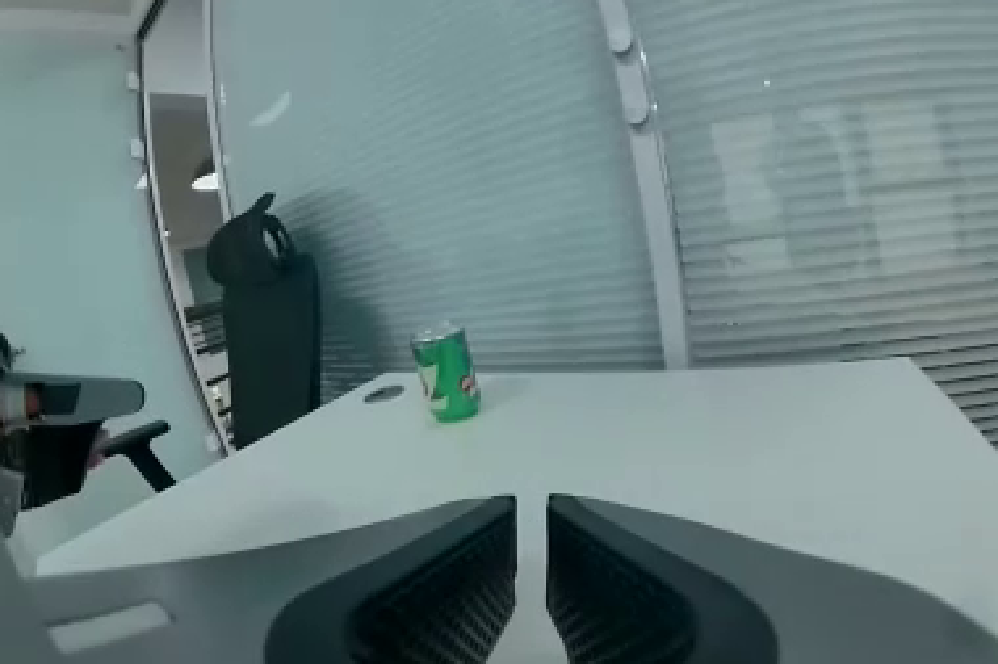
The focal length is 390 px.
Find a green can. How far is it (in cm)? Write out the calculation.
Location: (439, 352)
Edges: (435, 328), (458, 417)
Size in the image = sqrt((458 - 435)^2 + (417 - 328)^2) = 92 px
Physical size ≈ 10.8 cm
Distance = focal length * physical size / size in the image = 390 * 10.8 / 92 = 45.8 cm
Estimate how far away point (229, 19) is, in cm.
78.6
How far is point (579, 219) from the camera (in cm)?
55.0
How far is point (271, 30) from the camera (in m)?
0.722
